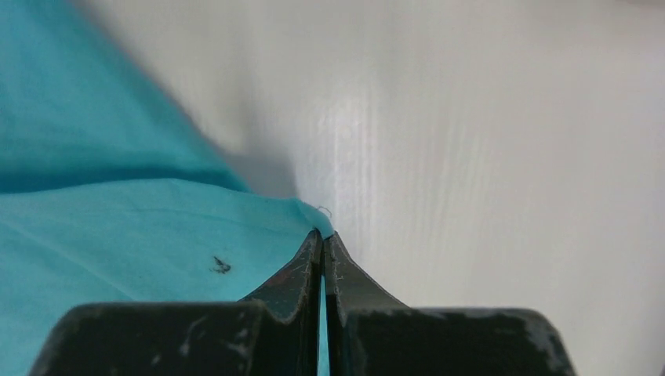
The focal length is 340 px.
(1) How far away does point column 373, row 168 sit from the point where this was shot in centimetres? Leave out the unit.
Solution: 19.7
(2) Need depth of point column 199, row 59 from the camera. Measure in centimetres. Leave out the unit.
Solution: 15.9
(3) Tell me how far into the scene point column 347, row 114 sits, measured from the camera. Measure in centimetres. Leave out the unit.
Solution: 18.3
